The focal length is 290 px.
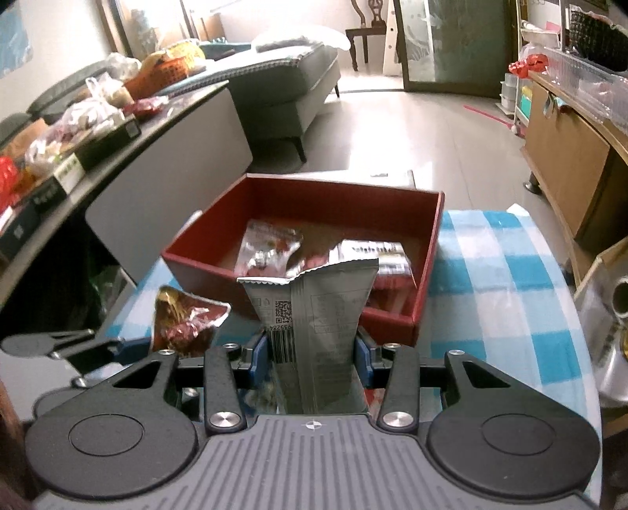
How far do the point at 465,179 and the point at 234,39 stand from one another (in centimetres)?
305.9

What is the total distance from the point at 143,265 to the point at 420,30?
1897 millimetres

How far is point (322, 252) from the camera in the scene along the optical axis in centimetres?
36.2

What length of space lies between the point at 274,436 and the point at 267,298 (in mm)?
74

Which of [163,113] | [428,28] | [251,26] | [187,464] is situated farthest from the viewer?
[251,26]

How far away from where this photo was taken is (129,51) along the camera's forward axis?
60.11 inches

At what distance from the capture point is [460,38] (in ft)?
3.934

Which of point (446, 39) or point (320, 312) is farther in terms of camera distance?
point (446, 39)

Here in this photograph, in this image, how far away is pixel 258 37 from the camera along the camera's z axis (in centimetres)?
103.2

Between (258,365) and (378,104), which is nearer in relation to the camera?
(258,365)

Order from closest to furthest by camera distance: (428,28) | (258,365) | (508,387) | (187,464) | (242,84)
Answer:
(187,464)
(508,387)
(258,365)
(242,84)
(428,28)

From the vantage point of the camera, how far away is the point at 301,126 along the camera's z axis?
92.6cm

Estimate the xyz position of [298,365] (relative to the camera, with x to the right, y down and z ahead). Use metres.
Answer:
(-0.007, 0.041, 0.116)

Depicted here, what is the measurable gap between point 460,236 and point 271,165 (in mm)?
913

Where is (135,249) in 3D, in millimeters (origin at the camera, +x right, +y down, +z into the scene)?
(-359, -32, 504)

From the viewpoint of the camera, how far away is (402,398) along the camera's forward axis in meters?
0.065

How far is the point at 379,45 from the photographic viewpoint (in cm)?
213.3

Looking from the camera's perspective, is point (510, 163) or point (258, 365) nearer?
point (258, 365)

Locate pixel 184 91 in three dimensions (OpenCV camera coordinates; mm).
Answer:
(-468, -618, 835)

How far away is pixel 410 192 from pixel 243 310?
0.746 ft

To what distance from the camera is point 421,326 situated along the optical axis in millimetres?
268

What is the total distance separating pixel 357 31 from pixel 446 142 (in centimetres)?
172.6

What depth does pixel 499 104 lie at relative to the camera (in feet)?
4.013
